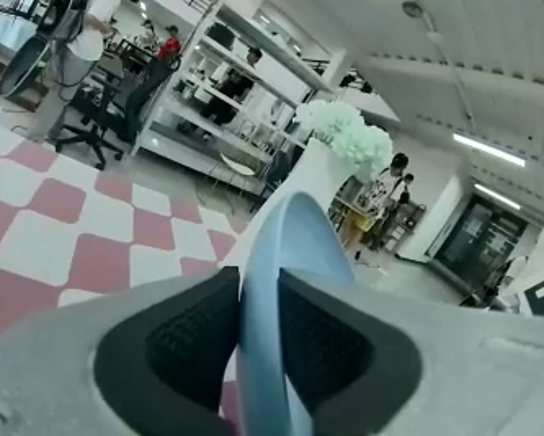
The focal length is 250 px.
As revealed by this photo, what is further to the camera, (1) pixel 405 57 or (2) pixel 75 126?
(1) pixel 405 57

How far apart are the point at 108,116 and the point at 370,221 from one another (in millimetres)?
2987

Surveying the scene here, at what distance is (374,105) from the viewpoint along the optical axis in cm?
460.3

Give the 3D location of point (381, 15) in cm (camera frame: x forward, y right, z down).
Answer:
(212.1, 135.9, -226.7)

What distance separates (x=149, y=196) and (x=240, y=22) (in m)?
2.548

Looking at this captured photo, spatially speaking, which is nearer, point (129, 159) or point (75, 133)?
point (75, 133)

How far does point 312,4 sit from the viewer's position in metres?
2.454

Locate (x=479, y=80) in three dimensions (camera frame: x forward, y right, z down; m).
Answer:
(2.100, 2.466, -1.403)

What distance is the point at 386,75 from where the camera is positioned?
129.64 inches

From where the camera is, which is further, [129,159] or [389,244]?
[389,244]

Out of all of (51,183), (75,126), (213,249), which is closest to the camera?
(51,183)

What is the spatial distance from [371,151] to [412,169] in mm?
5444

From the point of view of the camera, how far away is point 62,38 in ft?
2.897

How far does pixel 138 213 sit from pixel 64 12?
1573 mm

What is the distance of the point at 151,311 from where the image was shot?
0.076 metres

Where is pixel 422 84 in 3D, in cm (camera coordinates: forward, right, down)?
(295.9, 226.7, -182.6)

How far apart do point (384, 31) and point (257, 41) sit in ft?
5.555

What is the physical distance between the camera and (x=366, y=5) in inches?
81.60

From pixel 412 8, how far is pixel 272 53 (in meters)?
1.704

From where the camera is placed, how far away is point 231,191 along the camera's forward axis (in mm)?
3117

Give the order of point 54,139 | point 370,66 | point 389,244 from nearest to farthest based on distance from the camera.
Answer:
point 54,139 → point 370,66 → point 389,244

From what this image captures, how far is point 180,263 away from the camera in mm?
337

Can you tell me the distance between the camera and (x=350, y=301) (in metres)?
0.086
